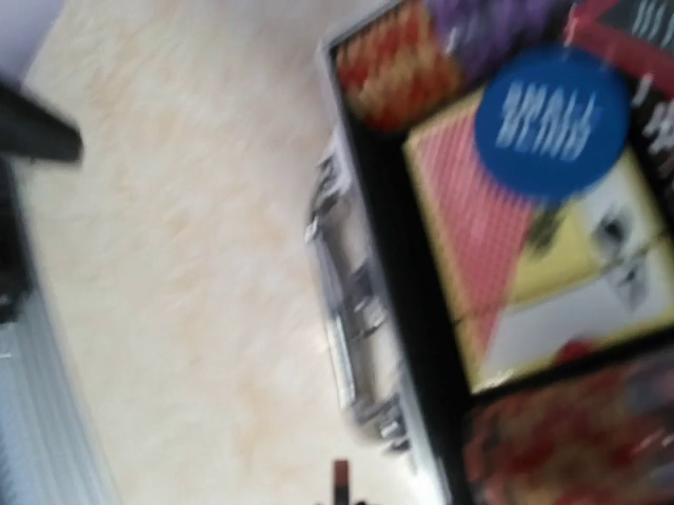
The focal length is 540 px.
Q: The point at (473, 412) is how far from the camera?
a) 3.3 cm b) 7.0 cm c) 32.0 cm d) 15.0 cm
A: d)
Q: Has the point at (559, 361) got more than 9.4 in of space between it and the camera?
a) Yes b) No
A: b)
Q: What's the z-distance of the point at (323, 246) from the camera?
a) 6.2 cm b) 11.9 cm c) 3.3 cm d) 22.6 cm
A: d)
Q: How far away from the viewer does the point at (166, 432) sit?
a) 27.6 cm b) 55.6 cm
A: a)
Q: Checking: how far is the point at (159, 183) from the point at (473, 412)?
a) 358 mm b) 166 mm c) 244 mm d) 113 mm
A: c)
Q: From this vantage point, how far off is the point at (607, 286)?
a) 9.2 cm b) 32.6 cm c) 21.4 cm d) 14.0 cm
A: d)
